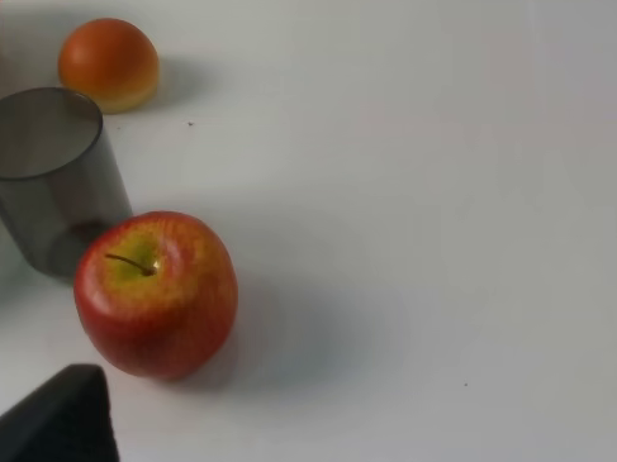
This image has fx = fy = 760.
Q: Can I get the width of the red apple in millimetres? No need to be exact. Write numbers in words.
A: Seventy-three millimetres
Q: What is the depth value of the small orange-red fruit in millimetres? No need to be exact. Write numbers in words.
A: Five hundred seventeen millimetres
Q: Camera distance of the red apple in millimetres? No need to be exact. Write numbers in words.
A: Three hundred fifty-nine millimetres
